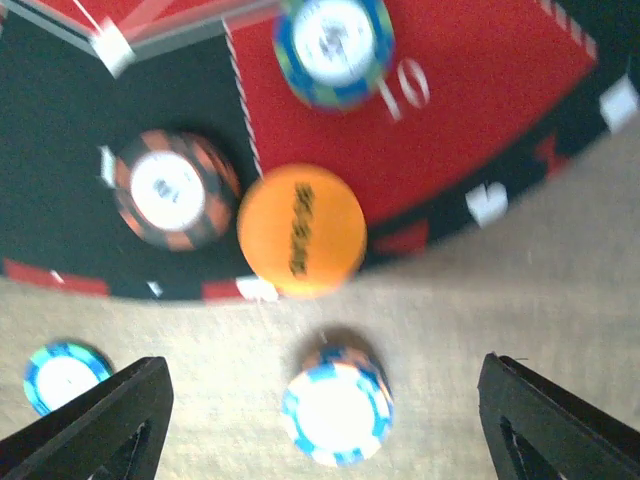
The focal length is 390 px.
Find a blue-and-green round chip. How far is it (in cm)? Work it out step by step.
Pixel: (334, 45)
Edge pixels: (276, 55), (392, 55)
Size in pixels = 392 - 276 = 116 px
Actual size ≈ 4.0 cm
Depth = focal length · actual size / size in pixels = 390 · 4.0 / 116 = 13.4 cm
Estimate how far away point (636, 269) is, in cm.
15.3
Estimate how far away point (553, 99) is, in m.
0.143
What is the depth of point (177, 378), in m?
0.170
